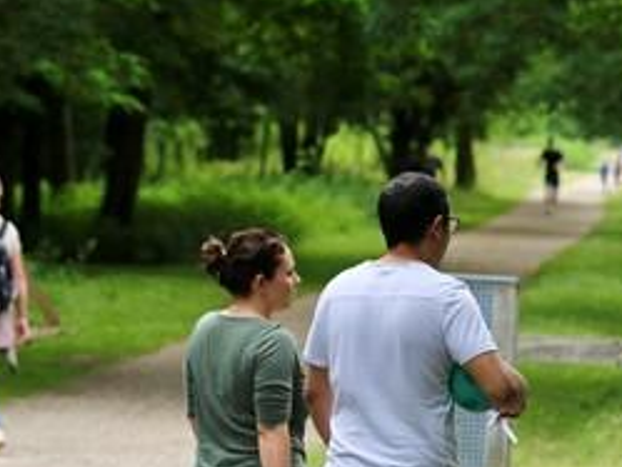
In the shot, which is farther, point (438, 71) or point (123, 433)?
point (438, 71)

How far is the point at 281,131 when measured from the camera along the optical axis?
240 feet

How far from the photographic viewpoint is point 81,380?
25265mm

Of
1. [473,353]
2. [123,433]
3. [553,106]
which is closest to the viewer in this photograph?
[473,353]

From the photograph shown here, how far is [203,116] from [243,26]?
7.41 meters

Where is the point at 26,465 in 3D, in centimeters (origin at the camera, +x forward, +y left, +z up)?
(1777, 181, -148)

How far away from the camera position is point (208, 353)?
8669mm

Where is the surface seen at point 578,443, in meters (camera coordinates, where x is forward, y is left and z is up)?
(20.34, -1.96, -1.54)

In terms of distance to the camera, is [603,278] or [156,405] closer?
[156,405]

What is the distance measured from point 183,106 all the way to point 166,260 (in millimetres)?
3360

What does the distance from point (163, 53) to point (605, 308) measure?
380 inches

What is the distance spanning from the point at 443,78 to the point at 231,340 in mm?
52626

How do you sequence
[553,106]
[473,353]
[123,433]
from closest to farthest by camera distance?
[473,353], [123,433], [553,106]

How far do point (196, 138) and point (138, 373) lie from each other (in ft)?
150

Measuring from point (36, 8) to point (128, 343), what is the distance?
6594mm

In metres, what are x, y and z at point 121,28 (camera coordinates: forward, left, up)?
(39.93, 2.70, 2.92)

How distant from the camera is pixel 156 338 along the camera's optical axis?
30.8 metres

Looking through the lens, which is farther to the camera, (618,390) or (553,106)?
(553,106)

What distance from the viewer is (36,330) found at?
1242 inches

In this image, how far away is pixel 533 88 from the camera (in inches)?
1505

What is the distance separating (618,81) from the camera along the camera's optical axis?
120ft

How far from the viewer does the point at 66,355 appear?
28.2 meters

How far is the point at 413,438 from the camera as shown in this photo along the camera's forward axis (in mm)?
7798
